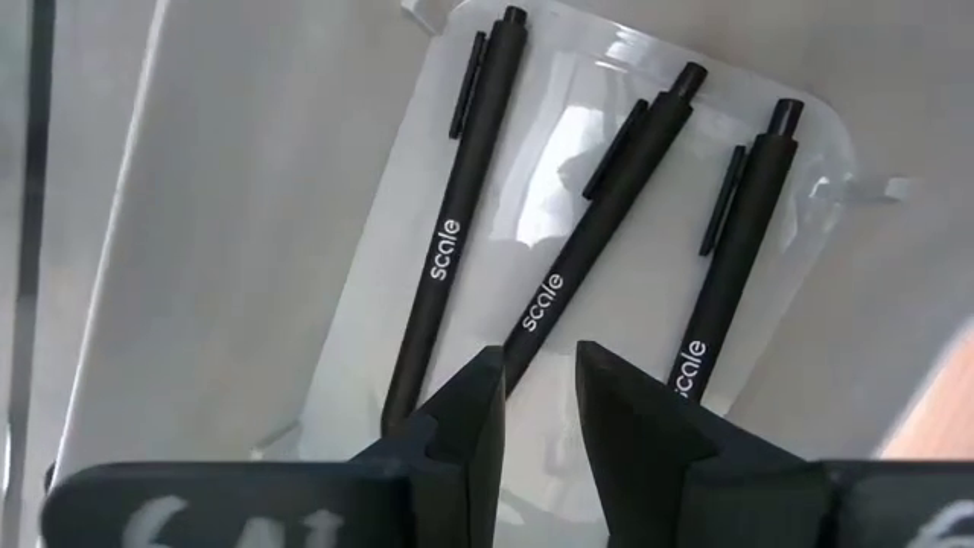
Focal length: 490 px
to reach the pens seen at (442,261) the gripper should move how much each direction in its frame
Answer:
2.5 centimeters left, 0.9 centimeters up, 4.7 centimeters forward
